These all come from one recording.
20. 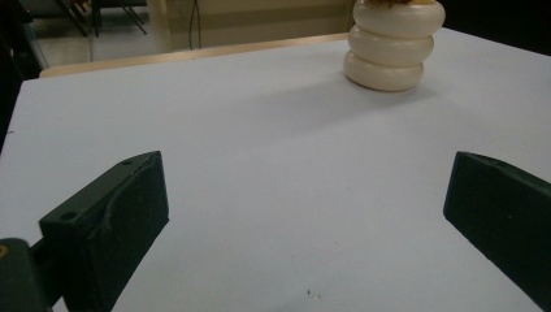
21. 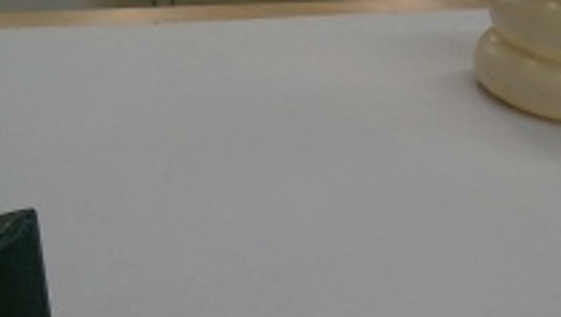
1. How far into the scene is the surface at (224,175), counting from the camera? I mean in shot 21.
259 millimeters.
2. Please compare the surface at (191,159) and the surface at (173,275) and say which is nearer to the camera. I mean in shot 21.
The surface at (173,275).
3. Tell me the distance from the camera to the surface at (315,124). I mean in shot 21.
311 millimeters.
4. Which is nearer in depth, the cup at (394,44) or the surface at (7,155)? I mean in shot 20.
The surface at (7,155).
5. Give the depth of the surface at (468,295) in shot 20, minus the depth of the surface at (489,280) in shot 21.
-61 millimeters.
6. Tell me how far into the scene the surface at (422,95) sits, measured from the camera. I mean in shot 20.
358 millimeters.
